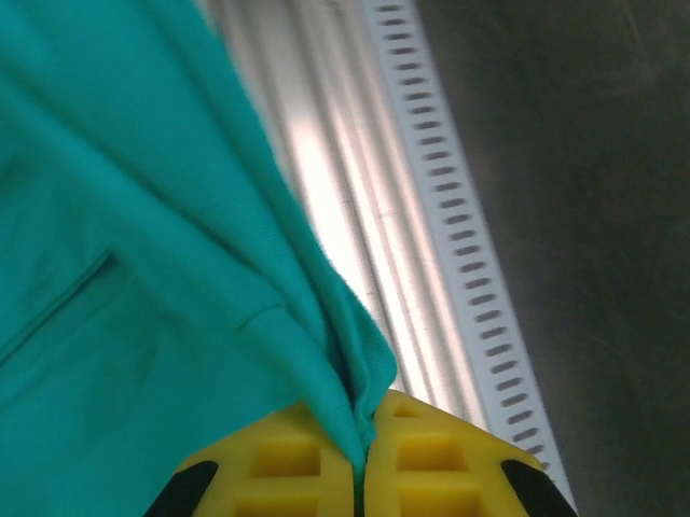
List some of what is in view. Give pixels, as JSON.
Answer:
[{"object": "t-shirt", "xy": [129, 268]}]

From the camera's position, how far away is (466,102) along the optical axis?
0.29 meters

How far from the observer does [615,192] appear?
11.84 inches

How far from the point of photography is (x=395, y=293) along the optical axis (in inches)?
10.21

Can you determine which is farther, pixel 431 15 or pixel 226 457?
pixel 431 15

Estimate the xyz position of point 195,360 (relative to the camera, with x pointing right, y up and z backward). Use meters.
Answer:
(-0.084, -0.055, -0.228)

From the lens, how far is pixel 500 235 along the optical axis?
0.28m

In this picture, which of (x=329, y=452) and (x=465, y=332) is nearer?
(x=329, y=452)

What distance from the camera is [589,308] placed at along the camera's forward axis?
0.28 meters

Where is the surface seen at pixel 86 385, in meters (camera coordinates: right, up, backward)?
(-0.139, -0.066, -0.221)

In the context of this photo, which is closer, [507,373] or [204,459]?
[204,459]

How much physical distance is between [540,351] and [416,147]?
0.15 m

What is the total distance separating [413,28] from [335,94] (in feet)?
0.25

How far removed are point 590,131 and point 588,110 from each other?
0.056 feet

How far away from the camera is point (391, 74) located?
283 millimetres

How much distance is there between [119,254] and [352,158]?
0.14 metres

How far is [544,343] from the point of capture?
0.896 feet

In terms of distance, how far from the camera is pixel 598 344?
0.28m
